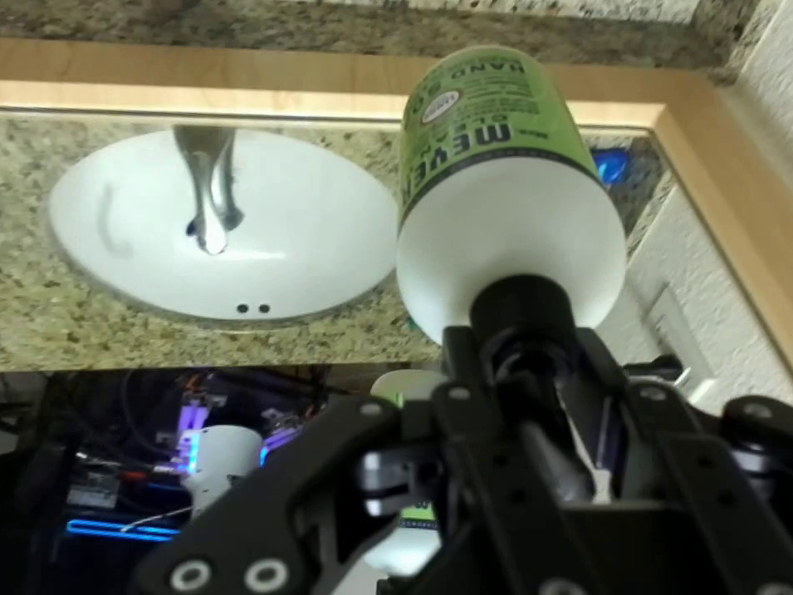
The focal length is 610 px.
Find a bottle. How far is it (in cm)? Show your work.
Location: (510, 213)
Endpoints: (402, 200), (600, 179)
Size in pixels = sqrt((600 - 402)^2 + (200 - 179)^2) = 199 px
True size: about 5.9 cm
Depth = focal length * true size / size in pixels = 610 * 5.9 / 199 = 18.1 cm
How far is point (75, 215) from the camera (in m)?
0.68
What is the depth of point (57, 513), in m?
1.38
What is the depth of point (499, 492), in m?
0.09
